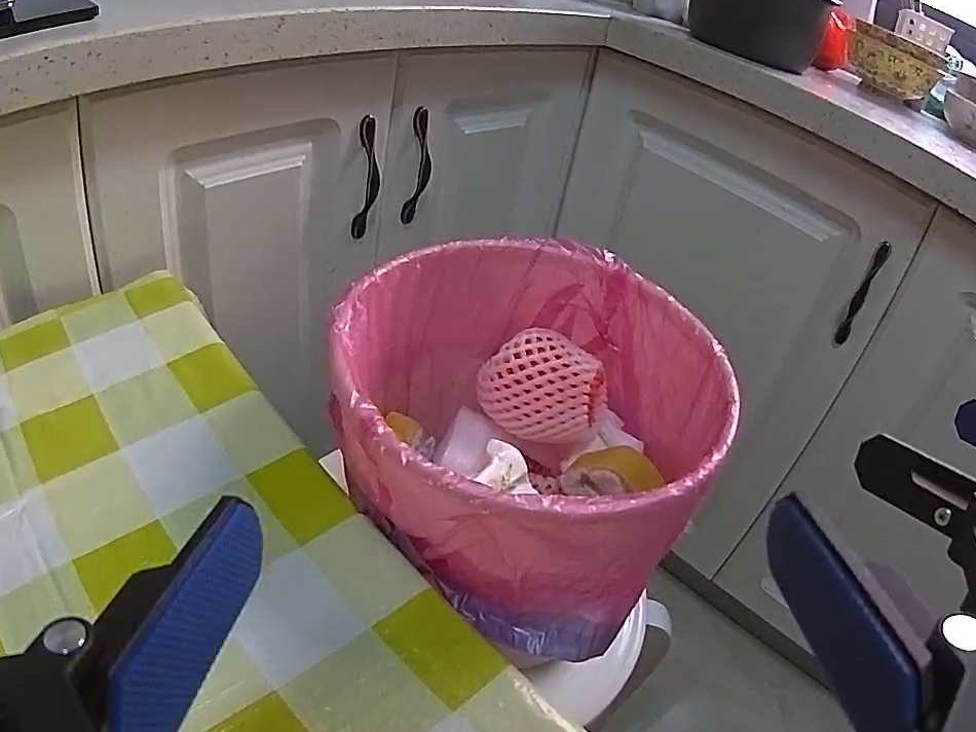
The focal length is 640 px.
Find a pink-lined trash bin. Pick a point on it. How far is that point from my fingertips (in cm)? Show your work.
Where the fingertips would meet: at (513, 494), depth ≈ 13.1 cm
Pink-lined trash bin: at (549, 577), depth ≈ 29.0 cm
Forward = object depth − fingertip depth = 29.0 − 13.1 = 15.9 cm
Right of the fingertips ≈ 1.7 cm
Down from the fingertips ≈ 8.5 cm
Distance = √(forward² + right² + down²) = √(15.9² + 1.7² + 8.5²) = 18.1 cm
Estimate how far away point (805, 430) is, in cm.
71.7
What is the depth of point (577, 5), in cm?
69.7
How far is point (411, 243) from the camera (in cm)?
69.6
